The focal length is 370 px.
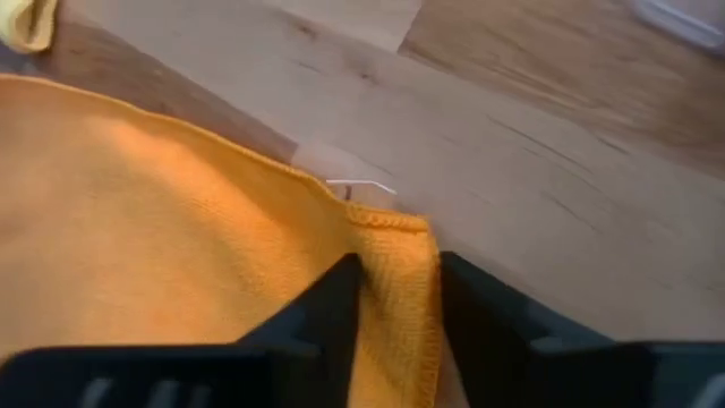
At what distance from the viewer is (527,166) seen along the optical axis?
0.326 ft

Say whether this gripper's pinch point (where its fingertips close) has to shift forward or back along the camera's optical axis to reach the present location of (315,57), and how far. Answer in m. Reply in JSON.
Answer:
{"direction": "forward", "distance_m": 0.023}

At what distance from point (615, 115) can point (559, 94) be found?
0.048 feet

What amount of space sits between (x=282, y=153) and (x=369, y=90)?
3.9 centimetres

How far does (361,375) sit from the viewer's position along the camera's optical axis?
10.6 centimetres

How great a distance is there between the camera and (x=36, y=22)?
0.218m

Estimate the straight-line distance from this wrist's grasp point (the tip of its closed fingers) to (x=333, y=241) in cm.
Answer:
2.3

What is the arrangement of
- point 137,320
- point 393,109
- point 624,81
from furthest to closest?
point 137,320
point 393,109
point 624,81

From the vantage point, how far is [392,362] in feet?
0.335

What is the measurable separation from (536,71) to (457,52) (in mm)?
24

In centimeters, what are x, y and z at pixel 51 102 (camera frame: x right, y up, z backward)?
(-16.7, 5.4, -19.1)

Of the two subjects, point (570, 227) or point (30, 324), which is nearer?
point (570, 227)

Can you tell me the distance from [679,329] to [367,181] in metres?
0.087

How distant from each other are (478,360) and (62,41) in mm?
271

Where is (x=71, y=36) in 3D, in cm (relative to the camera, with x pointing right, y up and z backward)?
(-16.8, 9.5, -20.5)

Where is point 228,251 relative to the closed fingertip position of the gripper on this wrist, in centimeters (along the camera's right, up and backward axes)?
(-6.0, 0.2, -2.0)

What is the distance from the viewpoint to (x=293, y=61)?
0.137 m

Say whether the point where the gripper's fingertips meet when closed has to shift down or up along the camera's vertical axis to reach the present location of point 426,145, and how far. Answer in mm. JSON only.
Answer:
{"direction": "up", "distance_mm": 37}

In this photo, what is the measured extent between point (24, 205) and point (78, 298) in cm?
6.9

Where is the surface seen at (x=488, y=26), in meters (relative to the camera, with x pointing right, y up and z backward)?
(0.036, 0.053, -0.107)

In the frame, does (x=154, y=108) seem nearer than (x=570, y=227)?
No

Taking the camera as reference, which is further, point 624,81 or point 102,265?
point 102,265

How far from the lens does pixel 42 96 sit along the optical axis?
0.639 feet

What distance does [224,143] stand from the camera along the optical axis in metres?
0.137

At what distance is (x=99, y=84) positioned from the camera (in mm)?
189

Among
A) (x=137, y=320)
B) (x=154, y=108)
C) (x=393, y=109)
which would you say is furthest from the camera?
(x=154, y=108)

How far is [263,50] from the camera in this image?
0.470 feet
